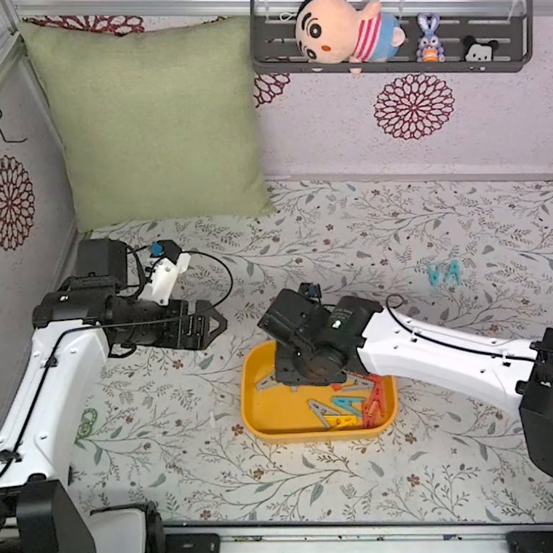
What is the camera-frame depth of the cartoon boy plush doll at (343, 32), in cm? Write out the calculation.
Physical size ≈ 17.0 cm
Edges: (298, 5), (388, 58)
Size in the image = √((388 - 298)² + (58 - 5)²) = 104 px
Focal length ≈ 540 px
Distance from the camera = focal length · physical size / size in the image = 540 · 17.0 / 104 = 88.3 cm
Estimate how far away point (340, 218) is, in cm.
117.7
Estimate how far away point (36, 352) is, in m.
0.525
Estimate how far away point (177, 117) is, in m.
0.982
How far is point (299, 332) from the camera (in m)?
0.653
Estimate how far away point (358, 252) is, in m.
1.115
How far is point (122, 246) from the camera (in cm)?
68.6
